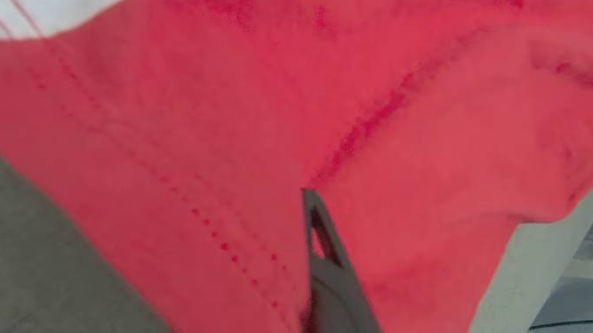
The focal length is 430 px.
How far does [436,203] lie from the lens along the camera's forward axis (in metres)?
0.158

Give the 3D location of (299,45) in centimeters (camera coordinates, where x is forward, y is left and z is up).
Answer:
(13.0, -0.1, 3.7)

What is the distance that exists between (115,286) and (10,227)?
29mm

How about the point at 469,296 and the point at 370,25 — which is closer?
the point at 370,25

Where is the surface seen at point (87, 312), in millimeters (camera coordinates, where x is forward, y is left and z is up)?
(108, 51, -36)

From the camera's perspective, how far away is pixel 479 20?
0.173 metres

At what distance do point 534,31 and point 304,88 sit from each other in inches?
4.68

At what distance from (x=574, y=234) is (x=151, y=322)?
302mm

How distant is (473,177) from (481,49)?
5.1cm

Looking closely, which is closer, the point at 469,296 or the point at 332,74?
the point at 332,74

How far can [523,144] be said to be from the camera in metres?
0.192

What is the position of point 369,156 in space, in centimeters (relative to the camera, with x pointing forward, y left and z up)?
(14.4, -2.4, 0.3)

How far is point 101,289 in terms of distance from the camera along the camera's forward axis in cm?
10.9

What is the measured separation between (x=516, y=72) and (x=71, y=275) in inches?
7.06

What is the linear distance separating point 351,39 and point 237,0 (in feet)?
0.143

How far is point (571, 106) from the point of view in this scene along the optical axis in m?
0.209

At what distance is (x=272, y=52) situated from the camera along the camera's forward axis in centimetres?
12.4

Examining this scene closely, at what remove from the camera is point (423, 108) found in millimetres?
156

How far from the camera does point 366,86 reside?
14.8 cm

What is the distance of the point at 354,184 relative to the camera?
0.460ft
